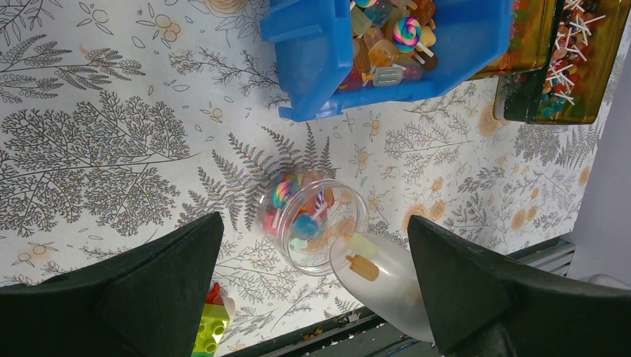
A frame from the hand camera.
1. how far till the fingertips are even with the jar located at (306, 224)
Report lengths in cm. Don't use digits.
Seven centimetres.
